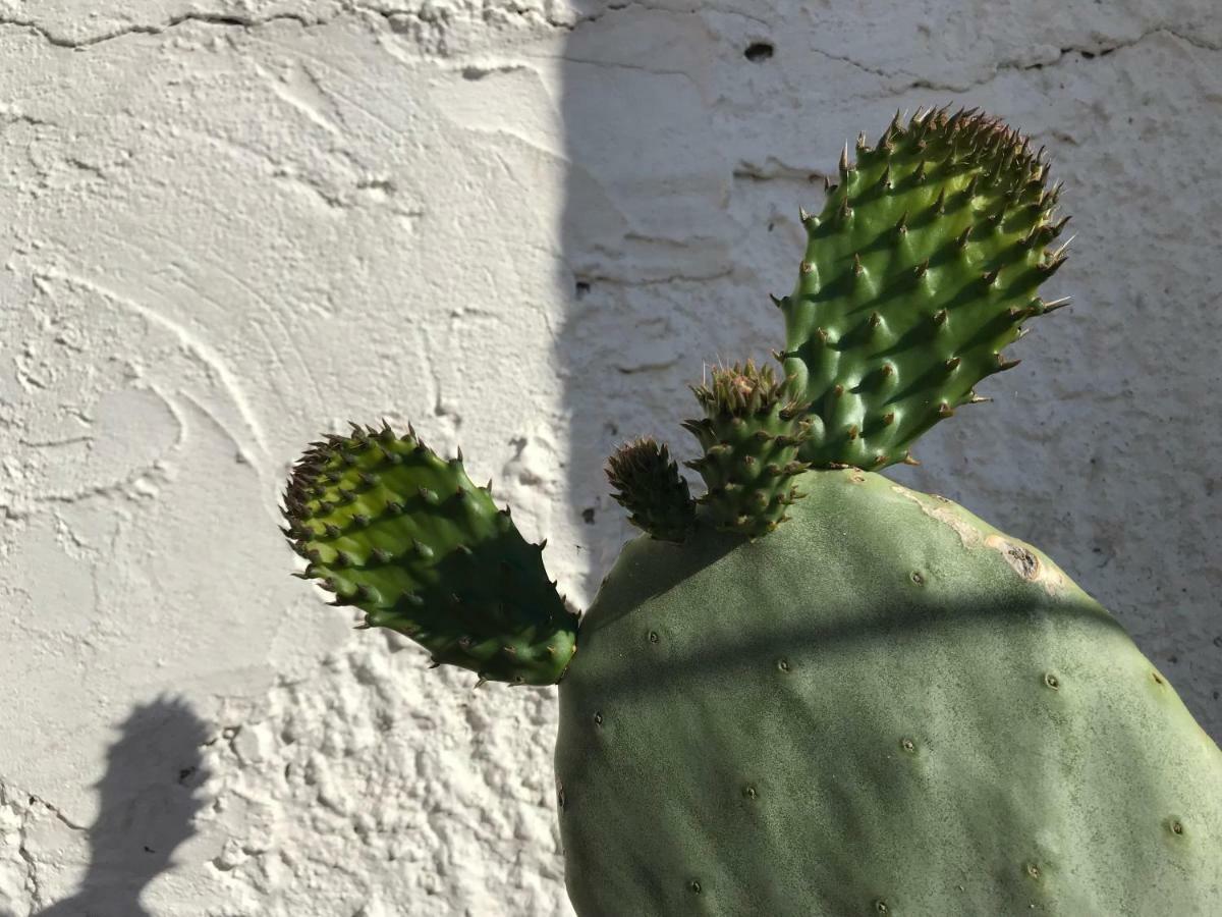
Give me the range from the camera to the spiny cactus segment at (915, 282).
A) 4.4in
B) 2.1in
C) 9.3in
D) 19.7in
D
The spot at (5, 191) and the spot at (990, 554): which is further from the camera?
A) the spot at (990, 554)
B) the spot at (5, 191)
B
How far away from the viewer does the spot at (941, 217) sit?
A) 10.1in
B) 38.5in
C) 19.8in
C
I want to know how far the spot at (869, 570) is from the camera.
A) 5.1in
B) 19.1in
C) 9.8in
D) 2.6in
B
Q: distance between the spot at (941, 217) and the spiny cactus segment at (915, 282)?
0.8in
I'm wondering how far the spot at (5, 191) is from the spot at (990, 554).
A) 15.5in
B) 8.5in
A
